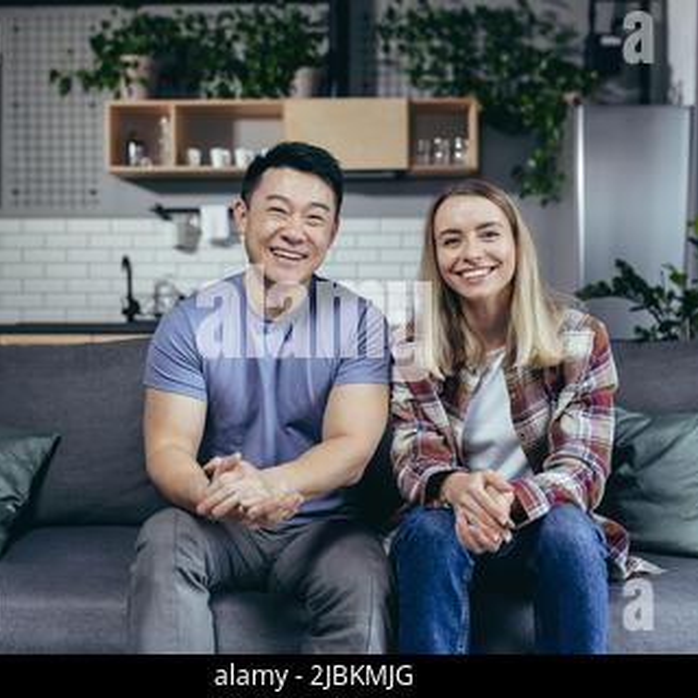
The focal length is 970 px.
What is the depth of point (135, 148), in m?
4.85
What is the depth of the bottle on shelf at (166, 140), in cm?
491.0
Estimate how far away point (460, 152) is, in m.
4.78
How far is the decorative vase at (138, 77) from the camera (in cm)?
487.1
